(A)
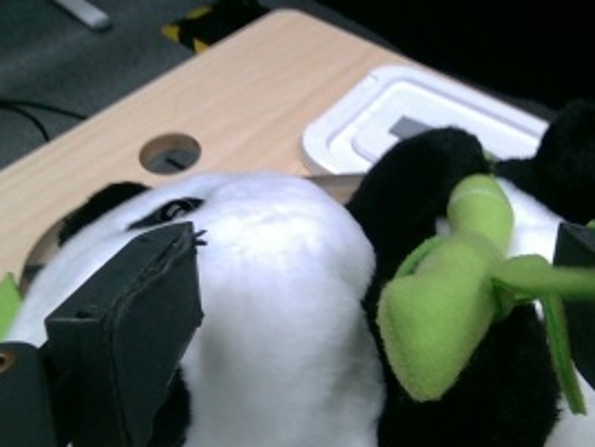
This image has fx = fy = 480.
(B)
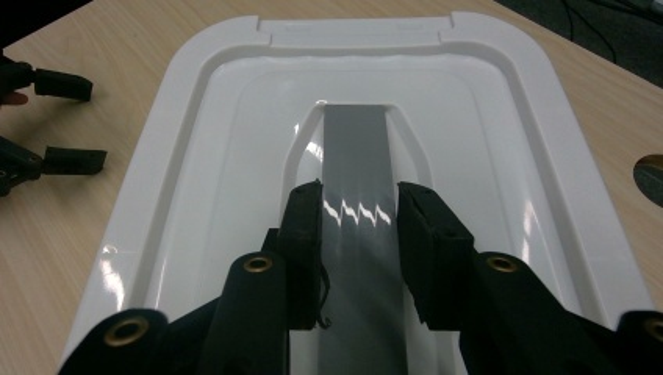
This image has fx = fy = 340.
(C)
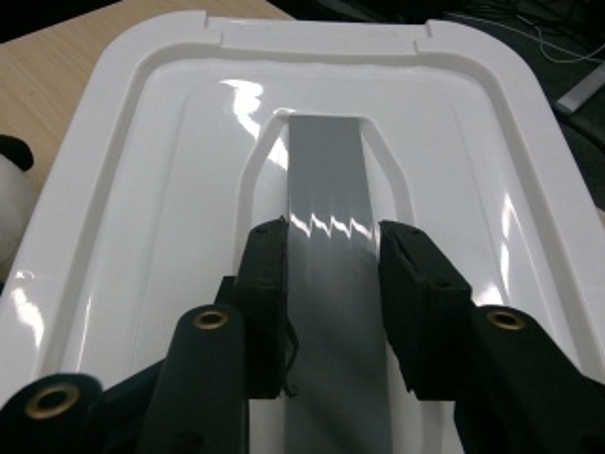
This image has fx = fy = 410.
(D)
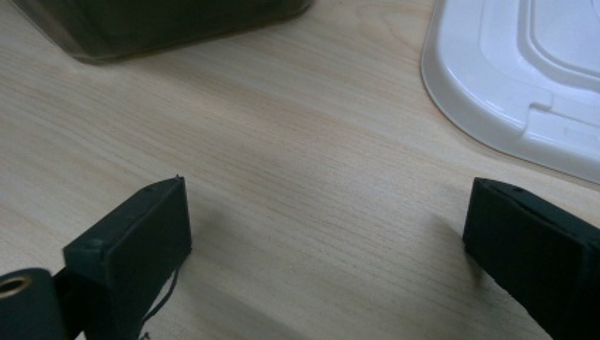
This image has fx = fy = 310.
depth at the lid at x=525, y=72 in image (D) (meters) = 0.124
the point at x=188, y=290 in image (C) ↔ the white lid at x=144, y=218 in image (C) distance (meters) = 0.039
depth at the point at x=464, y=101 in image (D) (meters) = 0.114
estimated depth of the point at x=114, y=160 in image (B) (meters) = 0.294
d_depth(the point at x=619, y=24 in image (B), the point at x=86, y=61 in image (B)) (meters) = 0.826
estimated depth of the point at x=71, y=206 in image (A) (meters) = 0.365
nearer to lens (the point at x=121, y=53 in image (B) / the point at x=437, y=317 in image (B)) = point at x=437, y=317 in image (B)
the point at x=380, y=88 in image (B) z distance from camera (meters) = 0.269
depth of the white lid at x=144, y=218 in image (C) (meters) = 0.171
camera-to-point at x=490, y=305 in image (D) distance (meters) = 0.092
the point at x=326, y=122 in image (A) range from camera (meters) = 0.412
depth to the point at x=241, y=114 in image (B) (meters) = 0.264
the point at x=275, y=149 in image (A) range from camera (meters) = 0.404
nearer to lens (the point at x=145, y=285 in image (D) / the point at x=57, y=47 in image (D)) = point at x=145, y=285 in image (D)
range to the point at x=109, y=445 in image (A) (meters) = 0.069
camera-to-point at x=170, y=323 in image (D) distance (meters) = 0.090
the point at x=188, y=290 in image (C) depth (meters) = 0.155
